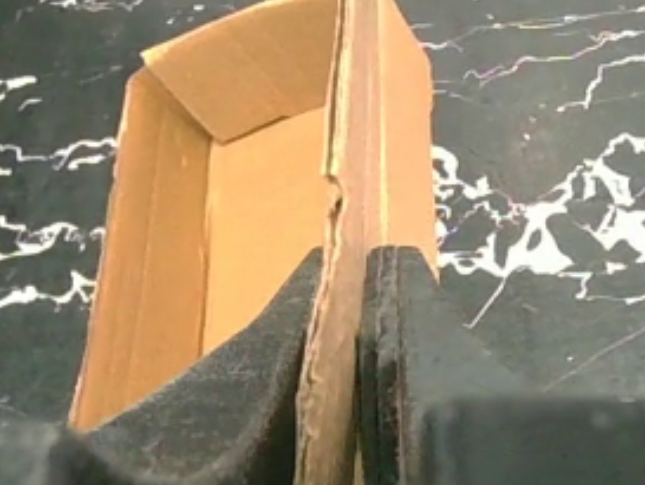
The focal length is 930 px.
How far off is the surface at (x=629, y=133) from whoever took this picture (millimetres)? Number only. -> 335
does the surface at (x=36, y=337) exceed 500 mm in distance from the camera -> No
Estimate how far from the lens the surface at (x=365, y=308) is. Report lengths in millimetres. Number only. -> 122
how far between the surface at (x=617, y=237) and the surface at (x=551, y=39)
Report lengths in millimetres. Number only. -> 90
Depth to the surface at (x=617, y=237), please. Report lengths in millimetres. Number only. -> 319
